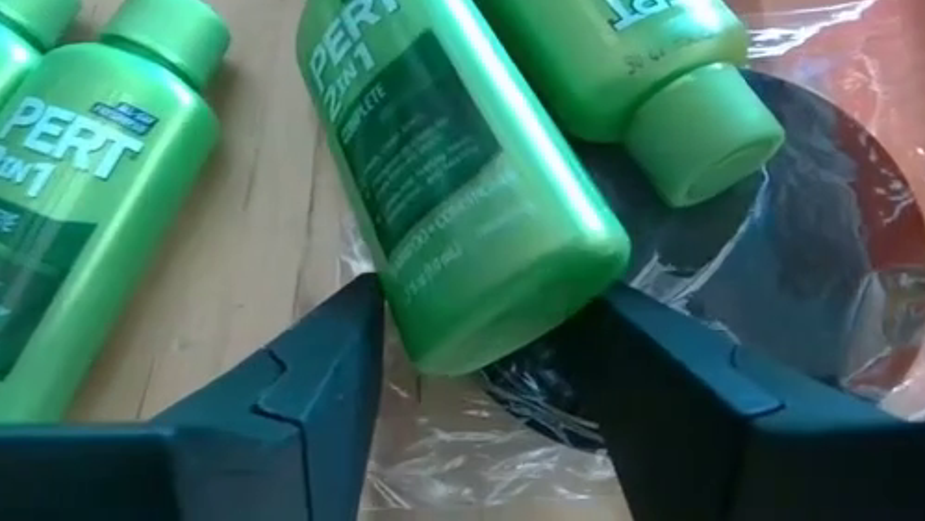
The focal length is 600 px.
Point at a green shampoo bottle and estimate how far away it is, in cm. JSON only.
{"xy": [88, 160], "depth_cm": 10.7}
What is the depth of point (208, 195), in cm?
12.7
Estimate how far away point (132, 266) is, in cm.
11.0
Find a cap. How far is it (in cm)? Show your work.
Position in the image: (705, 136)
Edge pixels: (648, 174), (757, 95)
Apparent span = sqrt((757 - 648)^2 + (174 - 95)^2) = 135 px
Real span ≈ 2.3 cm
Distance from the camera = focal length * real span / apparent span = 600 * 2.3 / 135 = 10.2 cm
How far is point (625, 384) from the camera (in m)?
0.083
